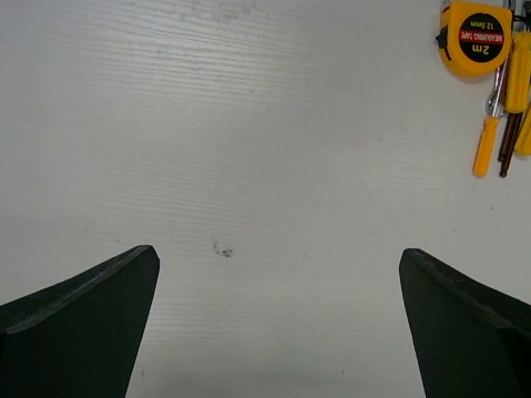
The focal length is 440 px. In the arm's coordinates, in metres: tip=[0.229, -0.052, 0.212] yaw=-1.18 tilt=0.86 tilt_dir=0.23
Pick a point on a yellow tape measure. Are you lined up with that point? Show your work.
Yellow tape measure: pixel (476, 37)
Where the gripper would land if it went straight down: (242, 219)
Offset right in the image ≈ 0.185 m
Offset up in the image ≈ 0.147 m
Image right, in the arm's axes = (cos(yaw), sin(yaw)) = (cos(-1.18), sin(-1.18)) = (0.381, -0.925)
Image up, in the arm's axes = (-sin(yaw), cos(yaw)) = (0.925, 0.381)
Move = offset right * image right + offset up * image up = 0.185 * (0.381, -0.925) + 0.147 * (0.925, 0.381) = (0.206, -0.115) m
Target = tip + move = (0.229, -0.052) + (0.206, -0.115) = (0.435, -0.167) m
Distance to move = sqrt(0.206^2 + (-0.115)^2) = 0.236 m
Lined up (within 0.02 m)? 0.236 >= 0.02, so no
